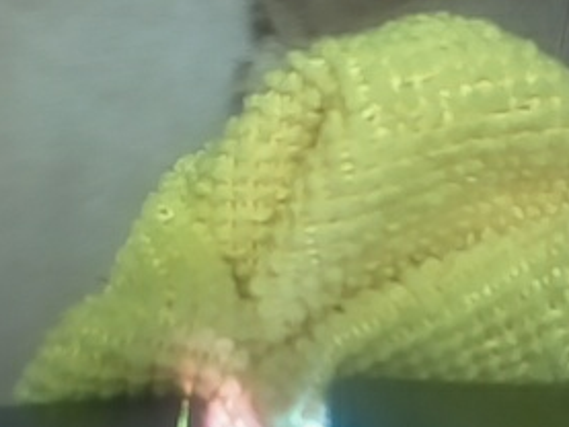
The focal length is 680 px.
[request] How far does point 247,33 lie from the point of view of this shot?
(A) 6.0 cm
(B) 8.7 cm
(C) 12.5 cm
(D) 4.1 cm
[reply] (C) 12.5 cm
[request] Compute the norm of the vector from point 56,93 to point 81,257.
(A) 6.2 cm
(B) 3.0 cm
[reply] (B) 3.0 cm
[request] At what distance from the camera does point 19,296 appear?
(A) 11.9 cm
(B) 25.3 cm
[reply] (A) 11.9 cm
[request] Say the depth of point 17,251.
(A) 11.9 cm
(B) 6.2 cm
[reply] (A) 11.9 cm
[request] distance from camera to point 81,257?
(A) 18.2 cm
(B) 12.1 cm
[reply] (B) 12.1 cm
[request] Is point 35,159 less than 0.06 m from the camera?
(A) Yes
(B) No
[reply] (B) No
